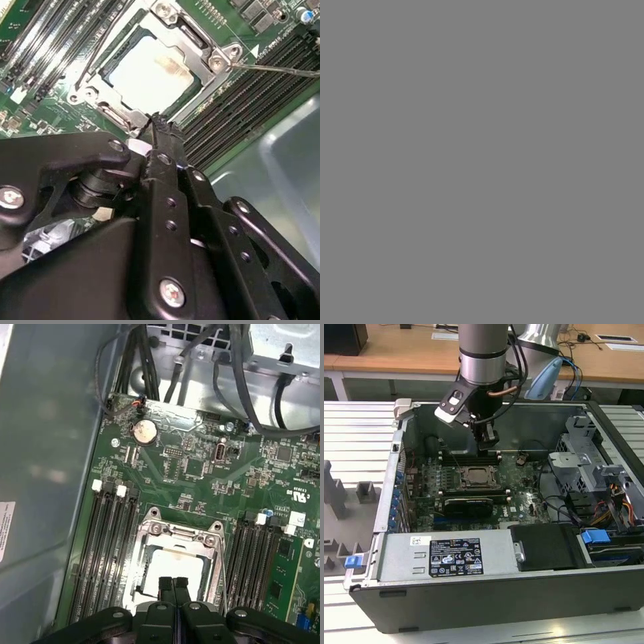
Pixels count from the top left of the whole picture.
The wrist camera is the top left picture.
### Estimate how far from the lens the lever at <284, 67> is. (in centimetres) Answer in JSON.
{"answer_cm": 21}

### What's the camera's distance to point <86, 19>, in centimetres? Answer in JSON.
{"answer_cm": 18}

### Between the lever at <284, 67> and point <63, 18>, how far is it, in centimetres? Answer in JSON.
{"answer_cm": 14}

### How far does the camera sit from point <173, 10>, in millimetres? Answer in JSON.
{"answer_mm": 181}

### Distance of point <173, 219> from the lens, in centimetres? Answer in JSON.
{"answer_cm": 9}

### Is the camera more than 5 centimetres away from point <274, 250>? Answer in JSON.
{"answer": true}

